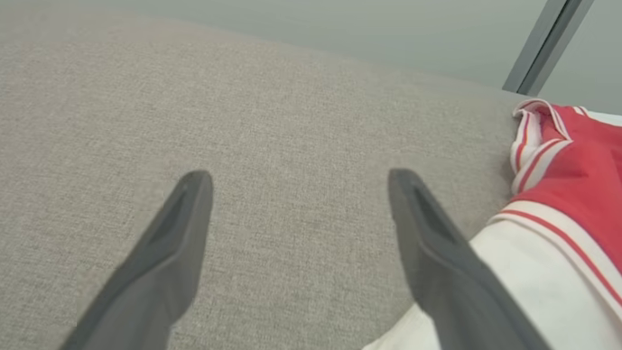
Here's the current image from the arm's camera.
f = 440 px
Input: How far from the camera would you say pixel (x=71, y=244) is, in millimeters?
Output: I'd say 201mm.
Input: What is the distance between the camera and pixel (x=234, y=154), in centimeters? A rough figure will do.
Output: Looks like 27cm.
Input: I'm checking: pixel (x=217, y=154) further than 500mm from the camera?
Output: no
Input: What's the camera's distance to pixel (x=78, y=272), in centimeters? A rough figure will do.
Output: It's 19cm away.
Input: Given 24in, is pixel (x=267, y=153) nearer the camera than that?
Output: yes
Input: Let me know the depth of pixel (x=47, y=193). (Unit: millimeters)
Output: The depth is 220mm.
